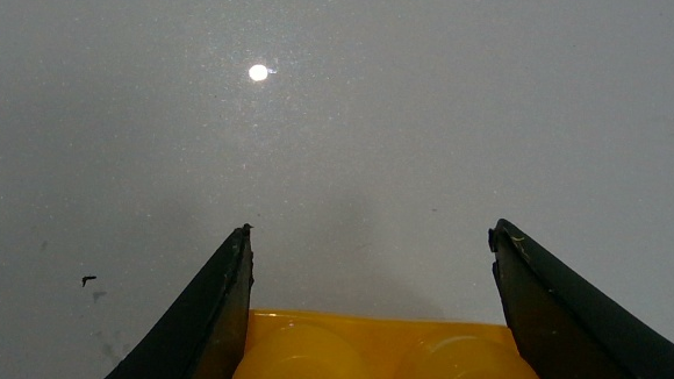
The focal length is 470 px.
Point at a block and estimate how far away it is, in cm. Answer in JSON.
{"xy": [382, 359], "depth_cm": 8.0}
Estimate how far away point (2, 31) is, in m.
0.168
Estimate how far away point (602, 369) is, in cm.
6.6
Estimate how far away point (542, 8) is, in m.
0.181
